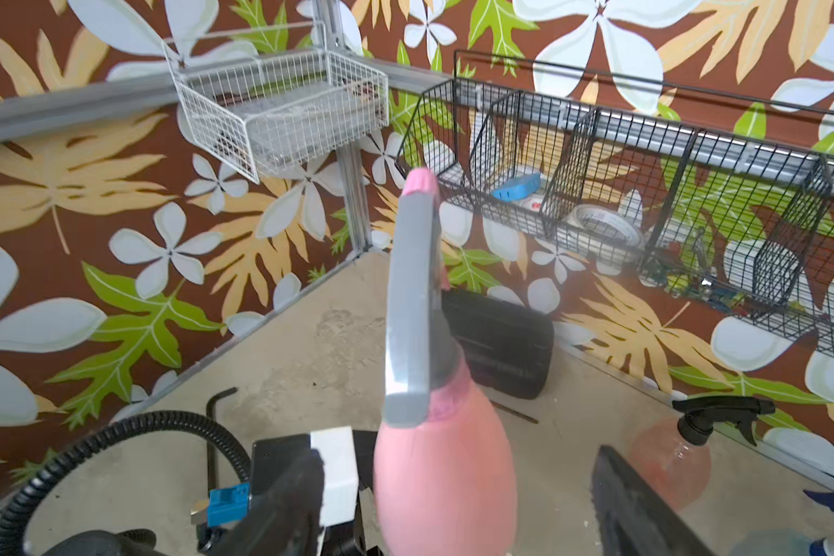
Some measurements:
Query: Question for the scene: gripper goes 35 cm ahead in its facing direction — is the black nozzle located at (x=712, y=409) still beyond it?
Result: no
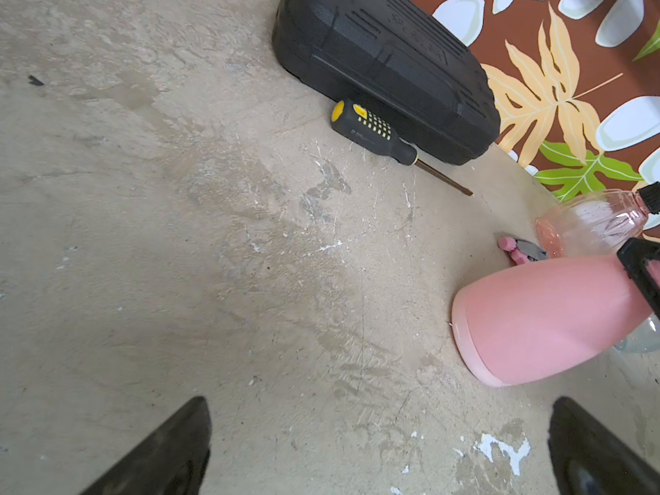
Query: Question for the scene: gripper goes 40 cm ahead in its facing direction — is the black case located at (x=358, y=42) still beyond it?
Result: no
